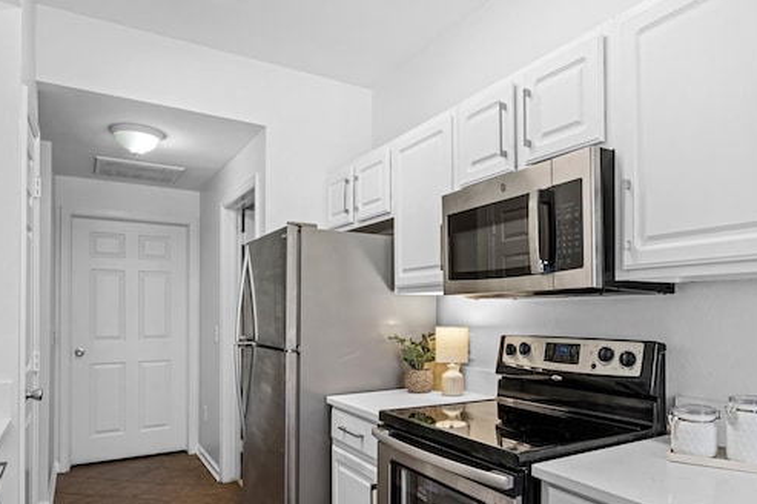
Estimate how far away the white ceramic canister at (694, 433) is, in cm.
146.7
